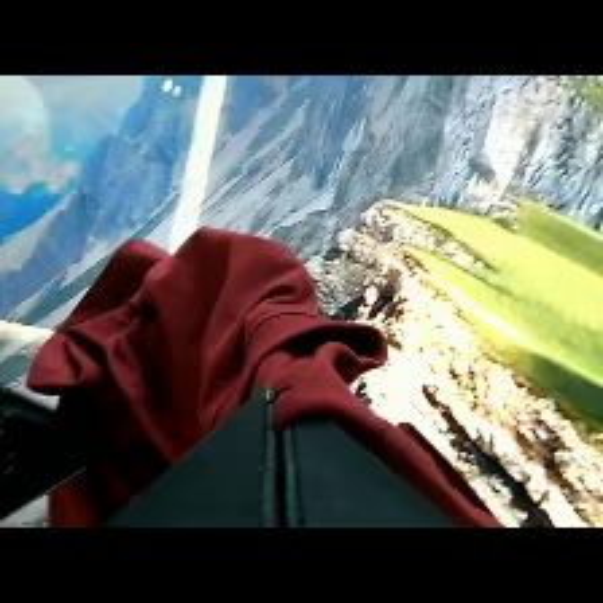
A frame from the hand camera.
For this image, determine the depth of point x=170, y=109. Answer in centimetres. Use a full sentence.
Seen from the camera, point x=170, y=109 lies at a depth of 52 centimetres.
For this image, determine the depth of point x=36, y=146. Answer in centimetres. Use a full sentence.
Seen from the camera, point x=36, y=146 lies at a depth of 63 centimetres.
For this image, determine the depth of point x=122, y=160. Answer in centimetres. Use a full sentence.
Seen from the camera, point x=122, y=160 lies at a depth of 54 centimetres.
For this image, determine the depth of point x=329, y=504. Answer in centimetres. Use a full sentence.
Seen from the camera, point x=329, y=504 lies at a depth of 10 centimetres.
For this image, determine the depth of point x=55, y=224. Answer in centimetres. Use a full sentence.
Seen from the camera, point x=55, y=224 lies at a depth of 59 centimetres.
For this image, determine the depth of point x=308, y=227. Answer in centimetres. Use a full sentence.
Seen from the camera, point x=308, y=227 lies at a depth of 41 centimetres.
